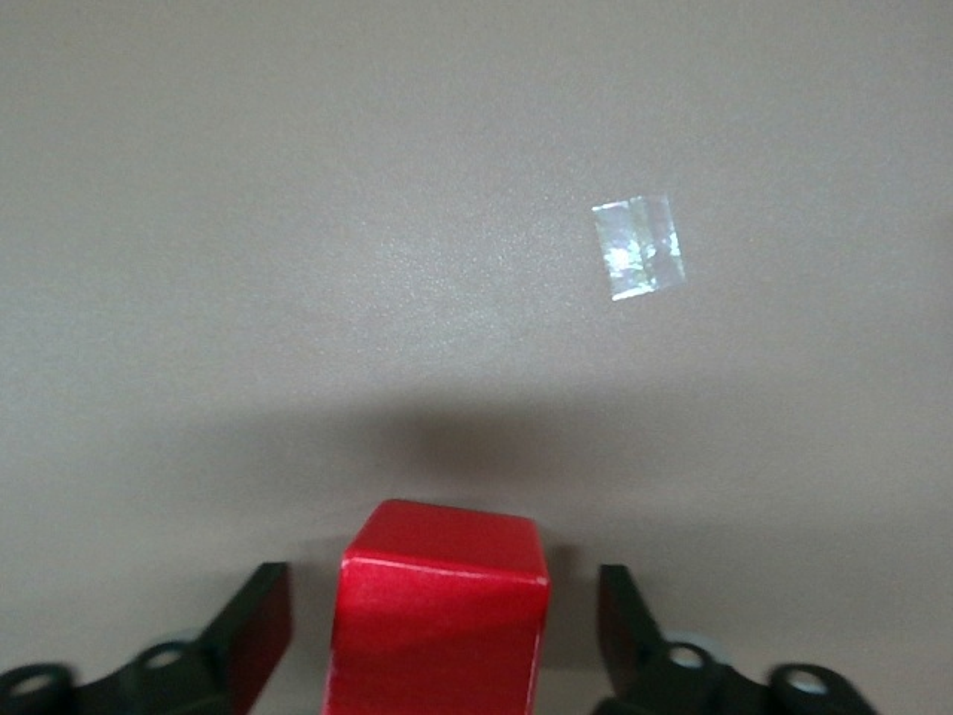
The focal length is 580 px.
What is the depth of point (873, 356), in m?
0.18
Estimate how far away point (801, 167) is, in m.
0.18
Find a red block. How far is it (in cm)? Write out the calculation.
Location: (444, 587)
Edges: (337, 604), (543, 629)
Apparent span = sqrt((543 - 337)^2 + (629 - 604)^2) = 208 px
Real span: about 4.9 cm
Depth = focal length * real span / apparent span = 580 * 4.9 / 208 = 13.7 cm
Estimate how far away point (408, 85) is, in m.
0.18
